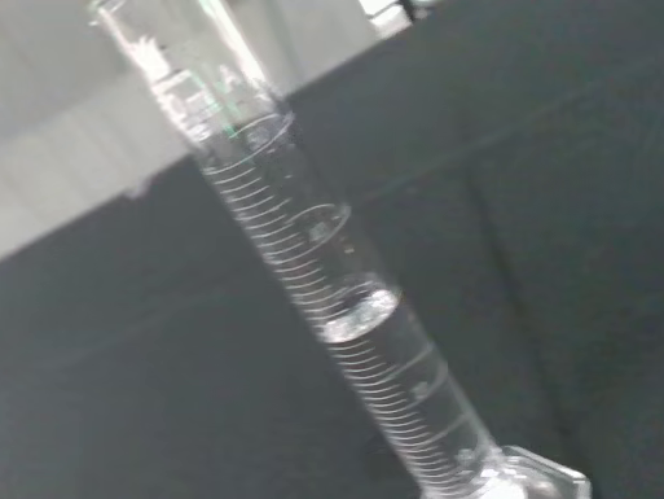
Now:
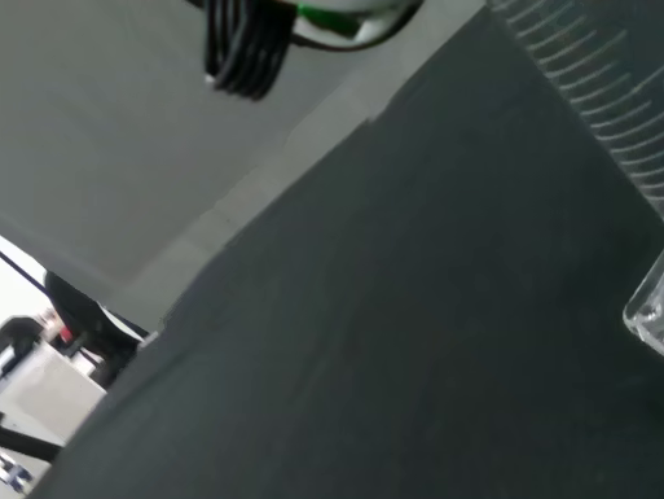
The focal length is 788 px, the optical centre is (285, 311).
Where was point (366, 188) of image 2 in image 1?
[147, 286]
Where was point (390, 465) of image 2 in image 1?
out of view
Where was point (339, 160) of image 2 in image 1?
[103, 234]
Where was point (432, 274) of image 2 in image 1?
[240, 411]
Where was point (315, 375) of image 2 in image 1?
[132, 484]
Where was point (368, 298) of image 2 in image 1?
[176, 416]
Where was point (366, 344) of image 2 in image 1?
[185, 465]
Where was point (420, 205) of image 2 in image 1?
[213, 332]
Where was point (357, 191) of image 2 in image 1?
[136, 284]
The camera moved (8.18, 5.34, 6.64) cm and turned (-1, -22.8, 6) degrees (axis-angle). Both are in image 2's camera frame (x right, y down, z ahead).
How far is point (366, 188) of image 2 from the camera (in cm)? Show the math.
In image 1: (147, 286)
Lens distortion: small
With the camera's turn undone = (147, 286) rotated by (1, 22.8, -6) degrees = (462, 270)
Parallax in x = 462 - 366 = 96 px
Pixels from centre = 462 - 285 = 177 px
Depth = (focal length · move right - pixels from centre · move ahead) / parallax = (788 · 8.18 - 177 · 6.64) / 96 = (6445.84 - 1175.28) / 96 = 5270.56 / 96 = 54.9 cm
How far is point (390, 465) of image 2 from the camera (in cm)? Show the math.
In image 1: out of view, so can't triangulate
Depth by eye ≈ 22.8 cm
